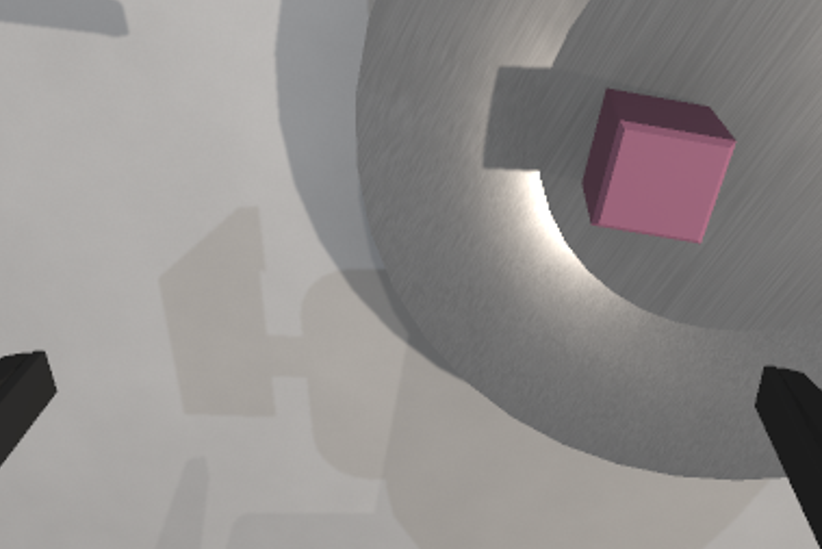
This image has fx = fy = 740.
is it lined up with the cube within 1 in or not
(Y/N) N
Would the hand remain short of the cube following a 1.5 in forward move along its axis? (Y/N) Y
